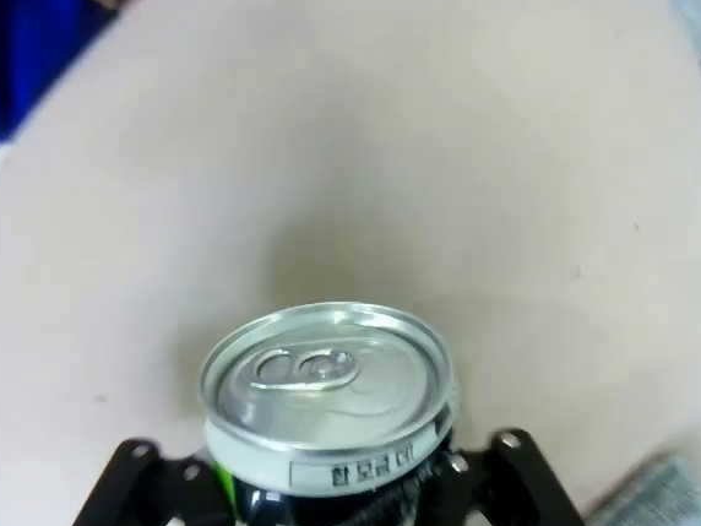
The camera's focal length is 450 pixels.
Question: The silver can width, in millimetres? Digits only.
Answer: 61

Question: For this image, determine the depth of the silver can. (Unit: millimetres) Digits only.
Answer: 102

